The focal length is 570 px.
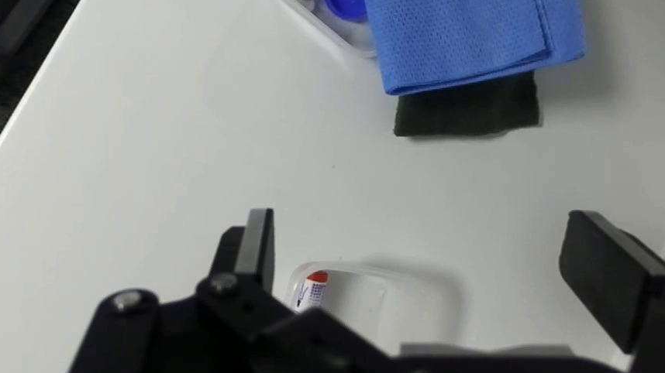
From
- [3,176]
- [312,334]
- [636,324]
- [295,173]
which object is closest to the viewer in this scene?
[312,334]

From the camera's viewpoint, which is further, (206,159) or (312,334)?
(206,159)

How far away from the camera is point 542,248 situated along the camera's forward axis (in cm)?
49.7

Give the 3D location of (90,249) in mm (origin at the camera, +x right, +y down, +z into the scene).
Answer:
(-160, 42, 375)

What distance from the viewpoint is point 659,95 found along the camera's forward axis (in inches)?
20.56

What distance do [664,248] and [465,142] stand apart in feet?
0.776

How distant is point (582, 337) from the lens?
517 mm

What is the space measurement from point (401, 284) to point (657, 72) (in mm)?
309

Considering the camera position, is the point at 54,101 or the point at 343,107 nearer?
the point at 54,101

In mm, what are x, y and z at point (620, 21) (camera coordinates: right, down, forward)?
(255, -147, 504)

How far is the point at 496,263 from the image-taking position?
48.3 centimetres

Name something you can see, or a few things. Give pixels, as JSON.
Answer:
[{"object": "clear plastic bowl", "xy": [311, 23]}, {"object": "clear box", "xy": [377, 304]}]

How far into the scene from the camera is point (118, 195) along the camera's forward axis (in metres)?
0.378

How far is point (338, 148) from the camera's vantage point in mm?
426

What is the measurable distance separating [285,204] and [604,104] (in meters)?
0.300

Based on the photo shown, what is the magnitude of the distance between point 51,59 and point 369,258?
10.38 inches

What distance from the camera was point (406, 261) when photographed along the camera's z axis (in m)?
0.455

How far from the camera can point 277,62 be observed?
40.4 centimetres
